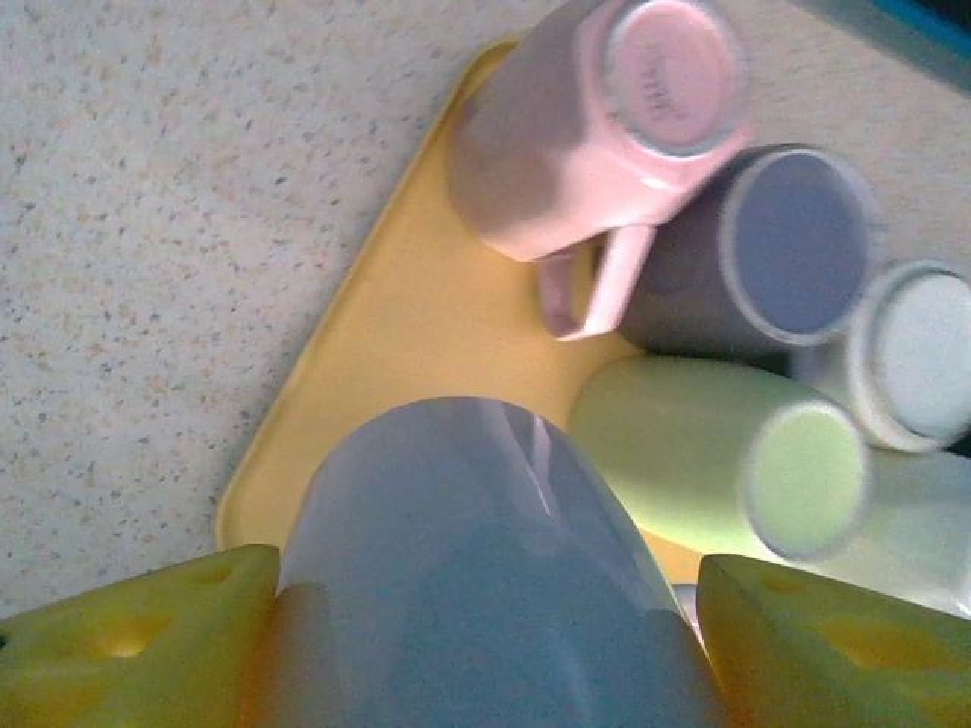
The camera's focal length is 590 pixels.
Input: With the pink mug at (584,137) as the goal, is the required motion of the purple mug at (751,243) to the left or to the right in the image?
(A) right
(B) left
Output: B
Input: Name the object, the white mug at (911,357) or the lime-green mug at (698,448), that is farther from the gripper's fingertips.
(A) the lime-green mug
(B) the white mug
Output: B
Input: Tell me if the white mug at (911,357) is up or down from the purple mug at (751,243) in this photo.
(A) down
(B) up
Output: A
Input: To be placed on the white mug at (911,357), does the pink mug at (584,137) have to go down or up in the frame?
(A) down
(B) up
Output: A
